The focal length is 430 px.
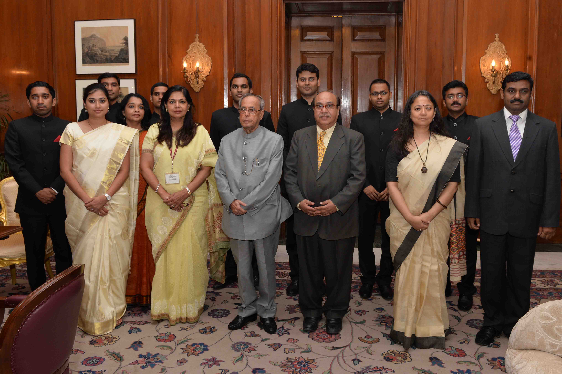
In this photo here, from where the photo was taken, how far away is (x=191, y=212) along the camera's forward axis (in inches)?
129

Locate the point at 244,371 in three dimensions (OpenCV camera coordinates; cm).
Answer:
(-22, 110, 253)

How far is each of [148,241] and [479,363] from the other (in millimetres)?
2568

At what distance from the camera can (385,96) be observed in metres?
3.72

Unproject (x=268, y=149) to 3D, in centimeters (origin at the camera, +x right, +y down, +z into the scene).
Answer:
(-9, -27, 308)

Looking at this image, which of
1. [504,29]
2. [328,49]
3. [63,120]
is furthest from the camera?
[328,49]

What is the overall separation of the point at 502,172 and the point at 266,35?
12.4 ft

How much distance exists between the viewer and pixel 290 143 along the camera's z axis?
3939mm

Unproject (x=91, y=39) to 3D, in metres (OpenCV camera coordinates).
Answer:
(-2.58, -2.01, 5.80)

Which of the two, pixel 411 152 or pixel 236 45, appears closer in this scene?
pixel 411 152

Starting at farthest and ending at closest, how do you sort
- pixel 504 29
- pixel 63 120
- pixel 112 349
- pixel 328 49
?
pixel 328 49
pixel 504 29
pixel 63 120
pixel 112 349

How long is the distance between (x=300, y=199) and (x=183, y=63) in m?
3.38

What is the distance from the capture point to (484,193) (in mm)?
2885

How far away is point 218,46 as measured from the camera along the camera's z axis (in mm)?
5609

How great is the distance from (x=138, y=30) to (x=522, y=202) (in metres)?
5.06

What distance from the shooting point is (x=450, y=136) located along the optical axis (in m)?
2.90

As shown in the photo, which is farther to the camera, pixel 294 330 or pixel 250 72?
pixel 250 72

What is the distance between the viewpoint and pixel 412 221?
2771 mm

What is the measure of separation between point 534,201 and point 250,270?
78.0 inches

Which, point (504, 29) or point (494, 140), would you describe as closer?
point (494, 140)

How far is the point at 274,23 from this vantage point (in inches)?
221

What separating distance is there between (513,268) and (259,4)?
4.47 m

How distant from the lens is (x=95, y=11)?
18.9ft
